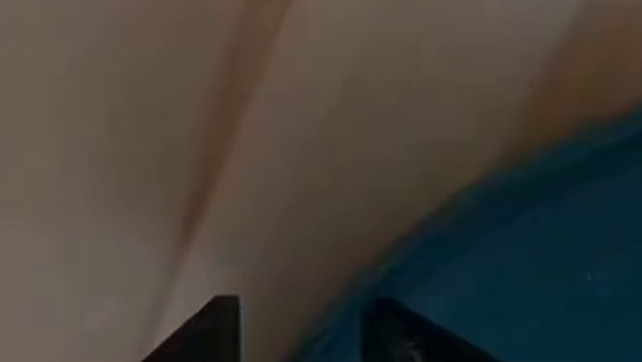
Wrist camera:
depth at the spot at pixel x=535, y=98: 11.7 cm.
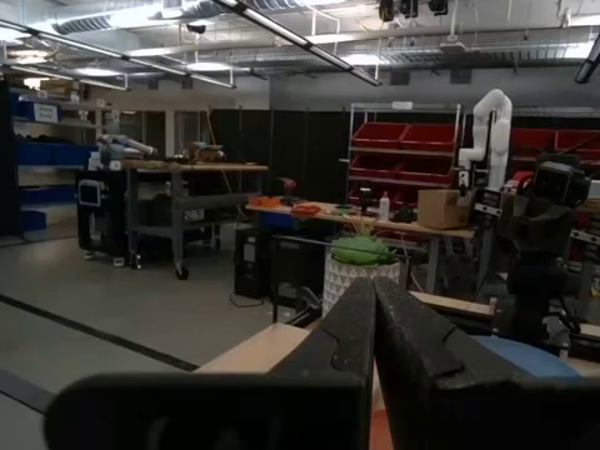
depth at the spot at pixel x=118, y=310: 320.5 cm.
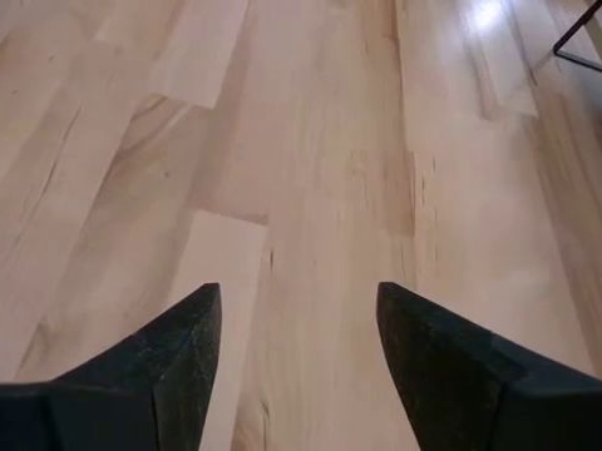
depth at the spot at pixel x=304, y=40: 32.9 cm.
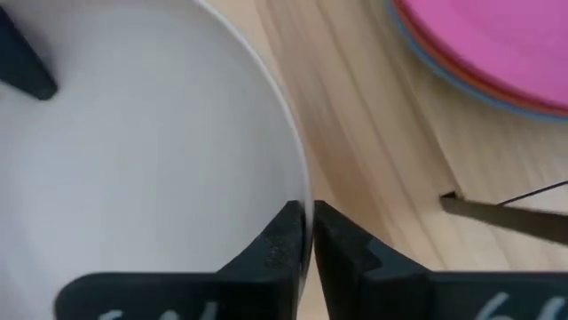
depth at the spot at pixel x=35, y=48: 13.1 cm.
